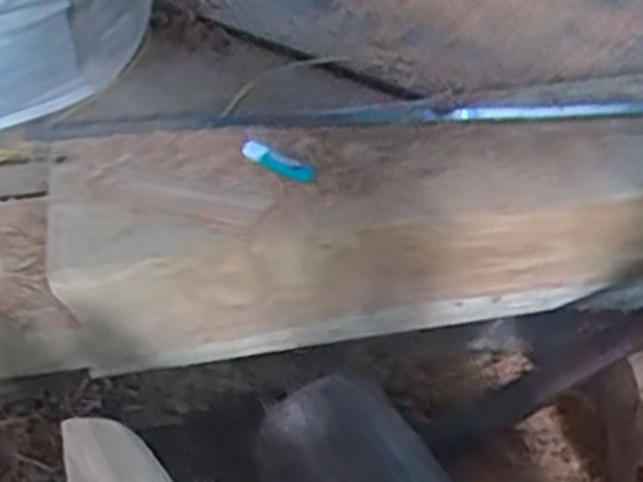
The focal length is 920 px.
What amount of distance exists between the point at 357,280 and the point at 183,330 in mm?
213

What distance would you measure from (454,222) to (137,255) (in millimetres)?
366

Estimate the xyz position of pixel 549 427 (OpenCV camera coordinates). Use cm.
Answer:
(28.8, 23.7, 115.4)

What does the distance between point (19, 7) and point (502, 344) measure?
83.8cm

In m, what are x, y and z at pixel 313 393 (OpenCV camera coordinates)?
(-0.009, 0.161, 0.969)

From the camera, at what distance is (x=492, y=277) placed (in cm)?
112.9

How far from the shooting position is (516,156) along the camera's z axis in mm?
1164

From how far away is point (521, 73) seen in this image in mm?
2047

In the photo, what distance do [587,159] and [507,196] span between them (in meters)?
0.134

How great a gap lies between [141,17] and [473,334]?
3.177ft

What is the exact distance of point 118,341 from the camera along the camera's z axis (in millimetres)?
1079

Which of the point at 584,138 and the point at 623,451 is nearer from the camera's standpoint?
the point at 623,451

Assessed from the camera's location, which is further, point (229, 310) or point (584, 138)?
point (584, 138)

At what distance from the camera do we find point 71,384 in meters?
1.114

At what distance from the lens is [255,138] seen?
1170 millimetres

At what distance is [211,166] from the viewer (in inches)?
45.31

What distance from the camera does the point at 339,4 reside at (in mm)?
2264

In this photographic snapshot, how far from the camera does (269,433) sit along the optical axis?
0.985 m

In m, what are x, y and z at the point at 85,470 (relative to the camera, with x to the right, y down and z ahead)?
(-0.154, 0.150, 0.601)

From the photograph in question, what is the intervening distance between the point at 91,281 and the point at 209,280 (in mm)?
129
